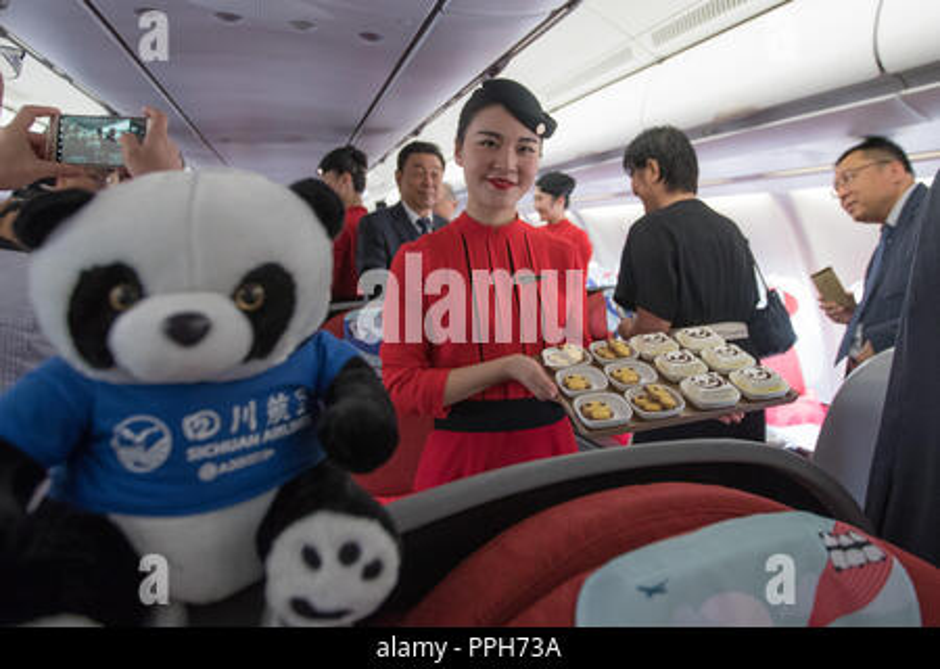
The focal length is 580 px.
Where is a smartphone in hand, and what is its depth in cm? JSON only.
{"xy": [90, 139], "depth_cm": 85.5}
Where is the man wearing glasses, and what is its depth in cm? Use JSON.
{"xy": [895, 251], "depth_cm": 194.0}
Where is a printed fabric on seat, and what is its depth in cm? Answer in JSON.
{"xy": [753, 580], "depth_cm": 59.0}
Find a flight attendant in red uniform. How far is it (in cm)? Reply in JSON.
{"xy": [485, 306], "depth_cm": 111.7}
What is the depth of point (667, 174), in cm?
169.3
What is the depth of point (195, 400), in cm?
54.4
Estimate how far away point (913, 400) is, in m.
0.86
